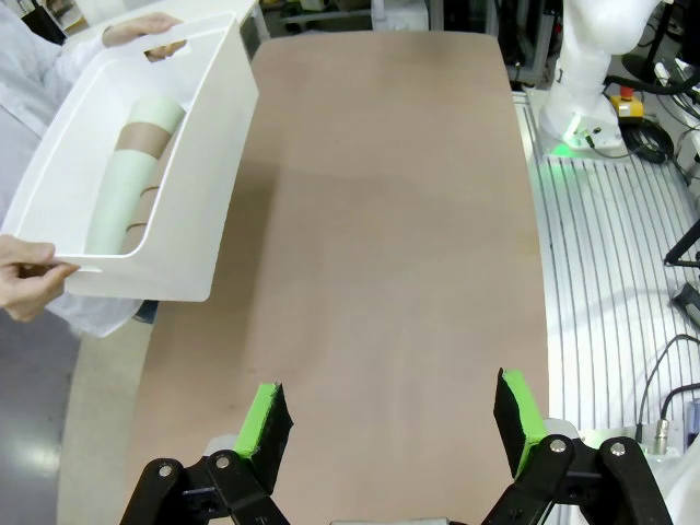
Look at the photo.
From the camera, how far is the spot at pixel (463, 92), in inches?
Its depth is about 29.0 in.
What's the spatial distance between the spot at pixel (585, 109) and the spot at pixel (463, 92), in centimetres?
Around 29.6 cm.
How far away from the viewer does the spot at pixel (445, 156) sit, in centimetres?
66.5 cm from the camera.
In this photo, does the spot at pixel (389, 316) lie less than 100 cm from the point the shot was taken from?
yes
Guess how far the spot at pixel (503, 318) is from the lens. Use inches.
Maybe 20.7 in.
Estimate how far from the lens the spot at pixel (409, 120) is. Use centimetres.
About 71.5 cm from the camera.
